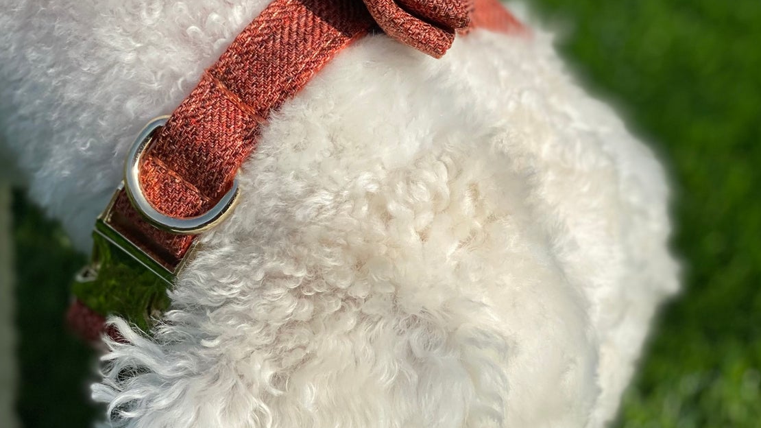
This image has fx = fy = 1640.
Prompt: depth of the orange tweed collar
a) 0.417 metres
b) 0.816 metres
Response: a) 0.417 metres

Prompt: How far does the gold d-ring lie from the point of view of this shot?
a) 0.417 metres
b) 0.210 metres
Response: a) 0.417 metres

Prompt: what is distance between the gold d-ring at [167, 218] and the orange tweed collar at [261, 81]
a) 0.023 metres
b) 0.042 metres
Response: b) 0.042 metres

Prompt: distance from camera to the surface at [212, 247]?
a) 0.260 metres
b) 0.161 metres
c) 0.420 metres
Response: c) 0.420 metres

